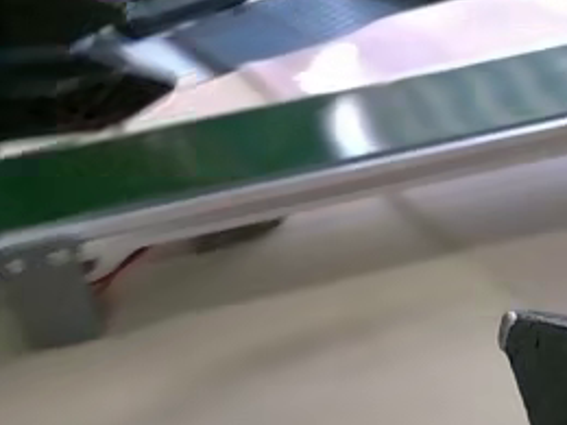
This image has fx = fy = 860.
Operator: Less than 200 cm between the lens and the surface at [424, 16]? Return a boolean.
Robot: True
Operator: Less than 20 cm between the lens and the surface at [66, 286]? Return a boolean.
Robot: False
Operator: Less than 200 cm between the lens and the surface at [208, 14]? Return a boolean.
Robot: True
Operator: Less than 50 cm between the lens and the surface at [234, 1]? Return a boolean.
Robot: False
Operator: Less than 20 cm between the lens and the surface at [94, 92]? Return a boolean.
Robot: False
